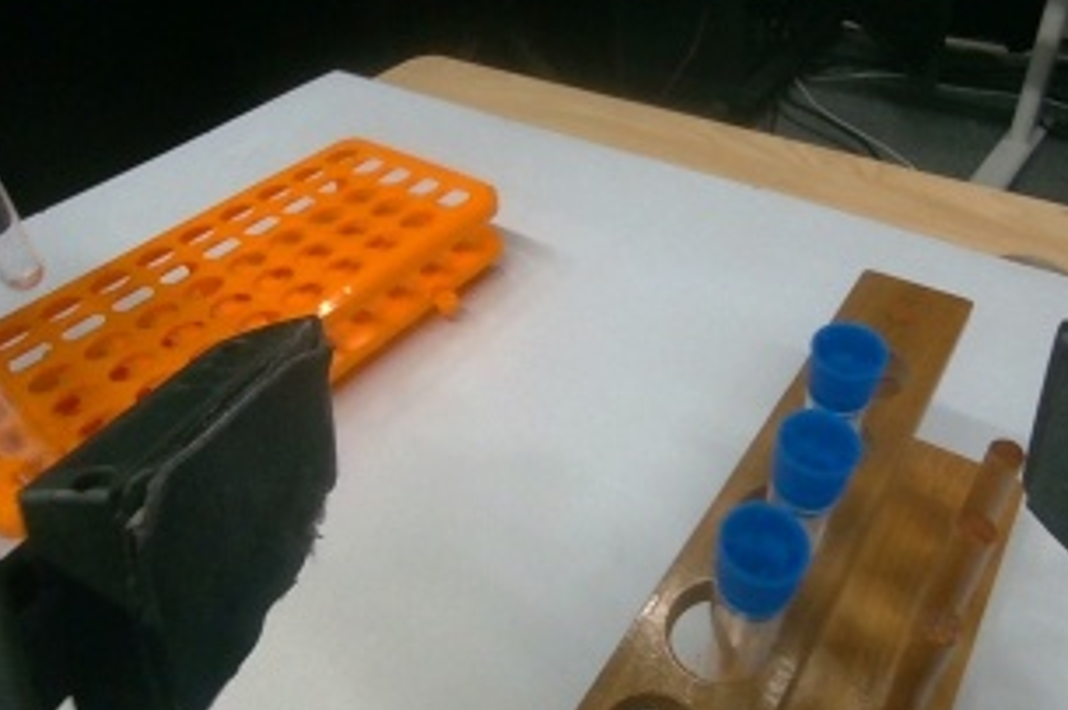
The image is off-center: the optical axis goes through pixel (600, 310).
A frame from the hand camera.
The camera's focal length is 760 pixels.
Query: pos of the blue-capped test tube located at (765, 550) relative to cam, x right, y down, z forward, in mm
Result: (29, 43, 136)
